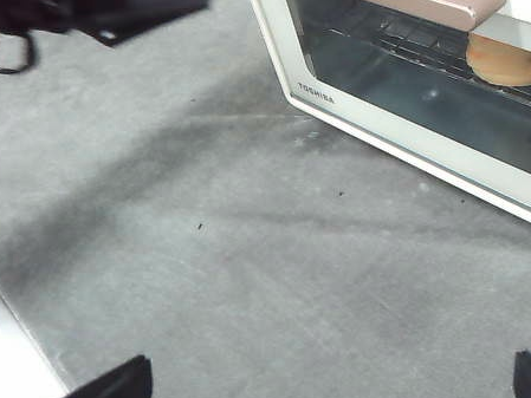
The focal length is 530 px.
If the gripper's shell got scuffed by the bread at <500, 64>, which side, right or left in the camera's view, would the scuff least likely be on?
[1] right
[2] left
2
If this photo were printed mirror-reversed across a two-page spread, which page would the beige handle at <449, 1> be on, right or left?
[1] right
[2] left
2
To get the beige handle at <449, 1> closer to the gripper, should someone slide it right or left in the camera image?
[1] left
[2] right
1
